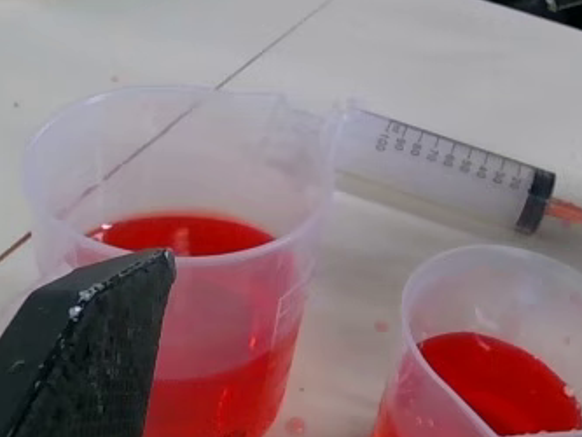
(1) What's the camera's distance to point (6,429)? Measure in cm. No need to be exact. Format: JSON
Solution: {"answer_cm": 6}
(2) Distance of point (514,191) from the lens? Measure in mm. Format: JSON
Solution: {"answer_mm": 373}
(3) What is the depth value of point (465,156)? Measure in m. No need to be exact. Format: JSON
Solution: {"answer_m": 0.38}
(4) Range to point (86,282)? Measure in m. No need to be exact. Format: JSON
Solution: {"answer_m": 0.08}
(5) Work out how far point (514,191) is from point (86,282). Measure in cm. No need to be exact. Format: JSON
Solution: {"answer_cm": 33}
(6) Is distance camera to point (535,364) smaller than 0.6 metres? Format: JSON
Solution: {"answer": true}
